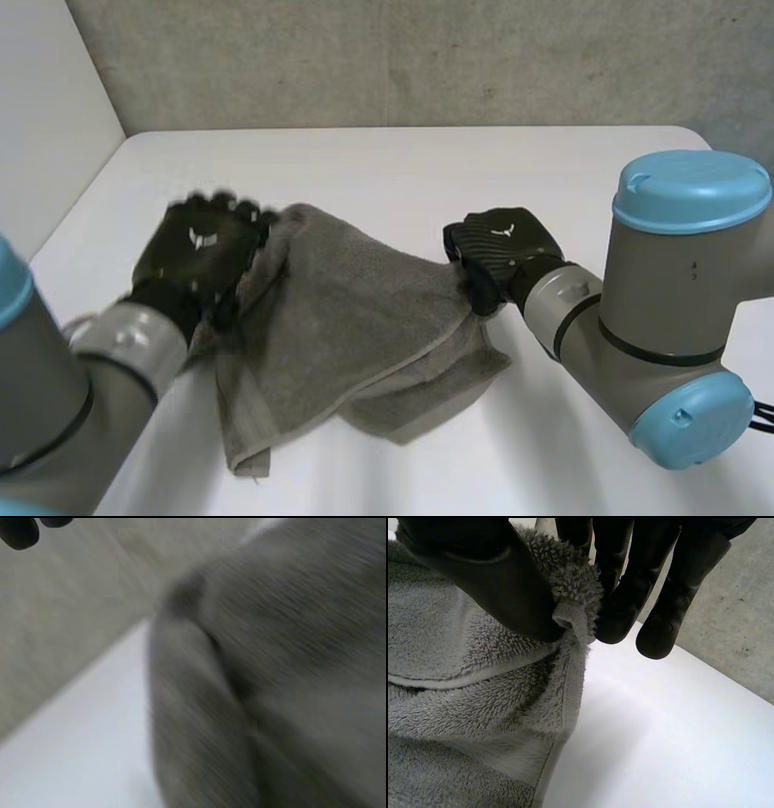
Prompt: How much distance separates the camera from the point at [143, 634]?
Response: 26.9 inches

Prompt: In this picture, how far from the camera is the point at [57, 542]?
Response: 25.9 inches

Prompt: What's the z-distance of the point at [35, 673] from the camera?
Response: 26.9 inches

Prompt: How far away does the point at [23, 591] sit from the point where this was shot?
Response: 25.6 inches

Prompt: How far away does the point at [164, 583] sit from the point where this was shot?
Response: 29.4 inches

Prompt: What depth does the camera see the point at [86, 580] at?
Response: 27.1 inches

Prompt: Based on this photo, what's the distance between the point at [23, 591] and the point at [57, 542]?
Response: 3.6 inches

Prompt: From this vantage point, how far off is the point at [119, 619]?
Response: 28.6 inches

